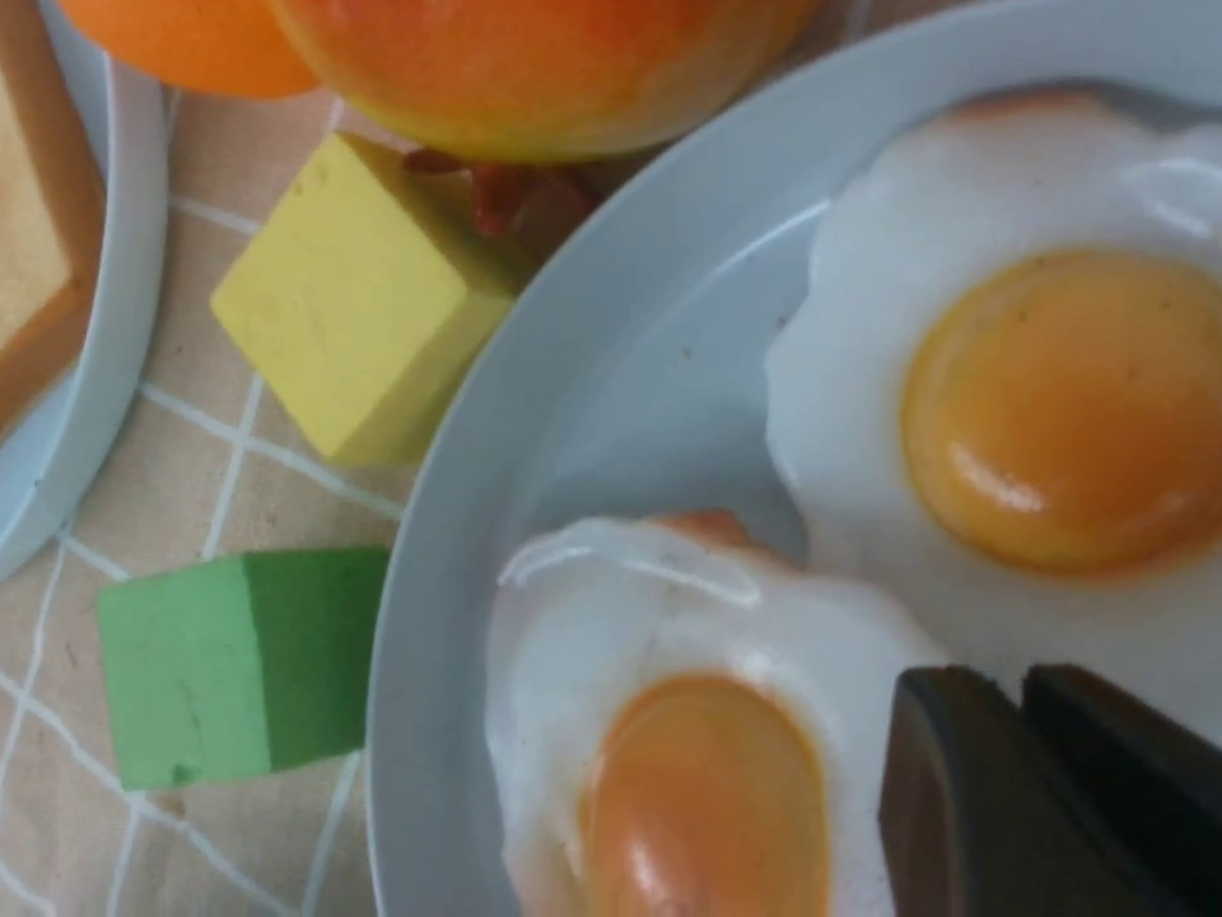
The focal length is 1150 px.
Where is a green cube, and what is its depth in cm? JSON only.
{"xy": [239, 632], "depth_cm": 18.4}
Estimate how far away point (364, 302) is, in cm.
17.7
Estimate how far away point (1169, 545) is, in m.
0.13
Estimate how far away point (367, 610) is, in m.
0.21
